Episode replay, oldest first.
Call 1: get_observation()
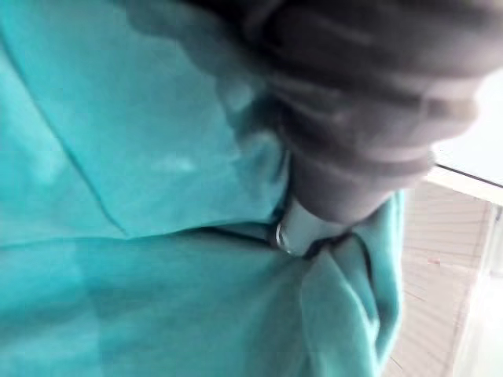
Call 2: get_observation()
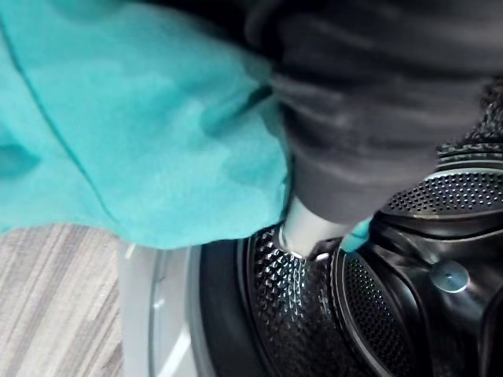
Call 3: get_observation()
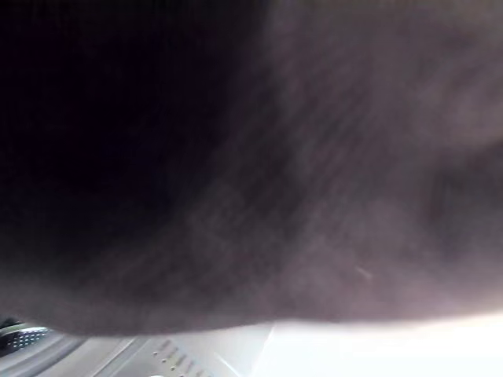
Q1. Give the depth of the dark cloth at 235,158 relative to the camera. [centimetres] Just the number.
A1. 7.3

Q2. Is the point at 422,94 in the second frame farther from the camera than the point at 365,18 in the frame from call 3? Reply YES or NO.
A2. NO

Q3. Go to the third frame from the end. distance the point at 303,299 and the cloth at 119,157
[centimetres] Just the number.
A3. 9.0

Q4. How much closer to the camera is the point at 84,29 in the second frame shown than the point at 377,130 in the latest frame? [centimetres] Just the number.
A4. 2.2

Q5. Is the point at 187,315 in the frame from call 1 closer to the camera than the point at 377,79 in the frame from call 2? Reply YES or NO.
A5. NO

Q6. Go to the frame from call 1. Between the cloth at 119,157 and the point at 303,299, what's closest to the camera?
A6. cloth at 119,157

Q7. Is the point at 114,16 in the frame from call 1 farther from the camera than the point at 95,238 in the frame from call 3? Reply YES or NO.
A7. YES

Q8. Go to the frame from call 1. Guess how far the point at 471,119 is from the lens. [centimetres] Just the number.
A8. 7.1

